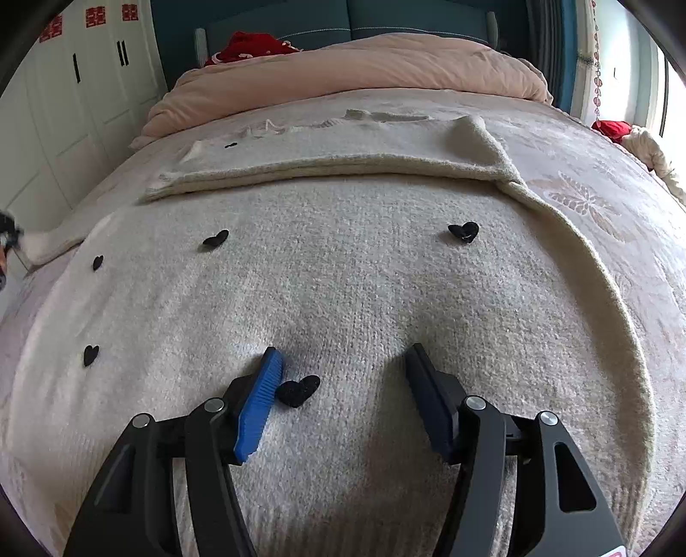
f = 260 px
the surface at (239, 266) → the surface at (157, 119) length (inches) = 37.2
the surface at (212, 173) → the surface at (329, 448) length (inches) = 9.5
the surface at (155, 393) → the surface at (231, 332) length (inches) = 1.8
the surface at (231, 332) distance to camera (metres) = 0.107
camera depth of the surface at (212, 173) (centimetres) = 21.1
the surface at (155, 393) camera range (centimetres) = 8.6
